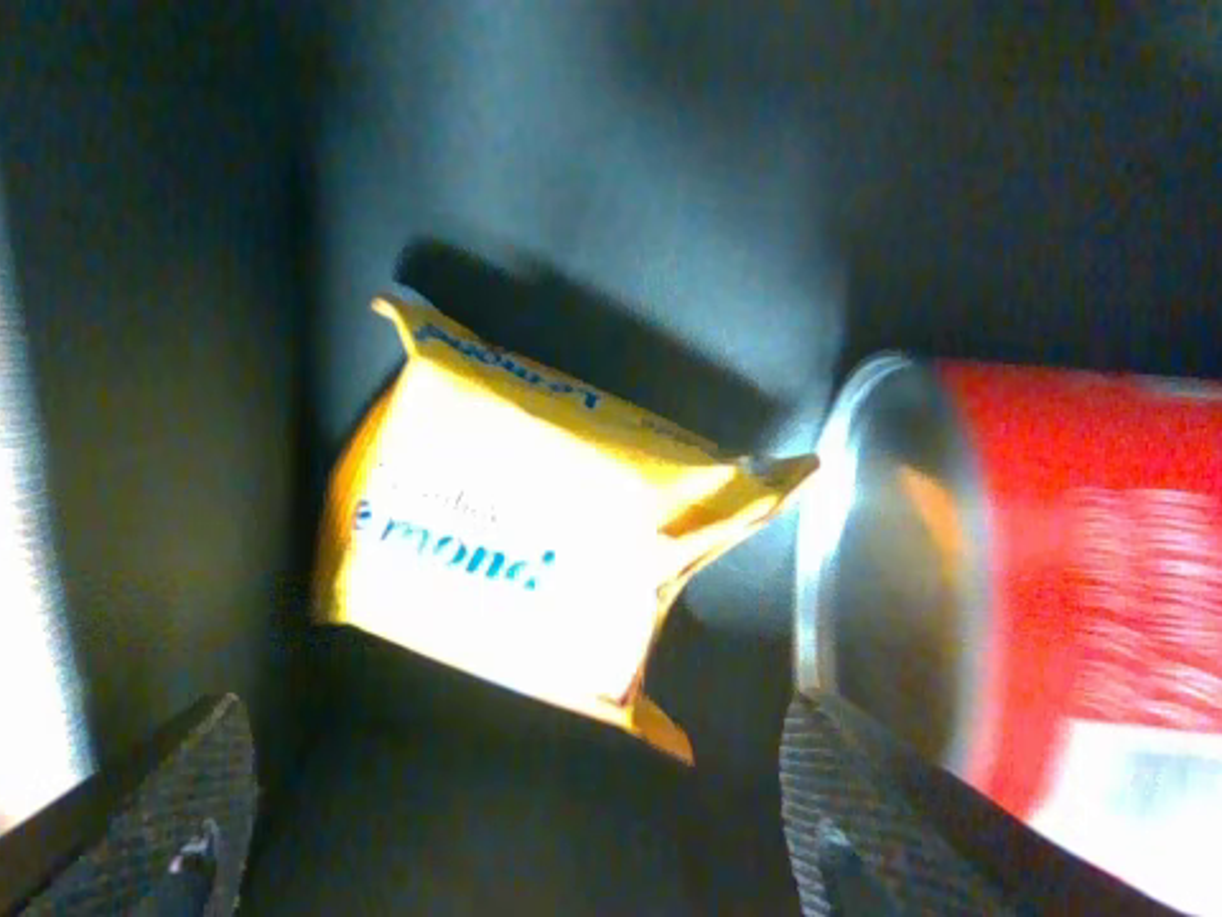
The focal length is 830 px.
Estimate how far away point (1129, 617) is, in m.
0.080
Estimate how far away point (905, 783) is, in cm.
7.0
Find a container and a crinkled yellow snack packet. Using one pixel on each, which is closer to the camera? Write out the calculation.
Container: at (1065, 520), depth ≈ 8.3 cm
Crinkled yellow snack packet: at (533, 508), depth ≈ 12.2 cm
Comparison: 8.3 < 12.2
Closer to the camera: container
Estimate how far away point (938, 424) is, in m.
0.099
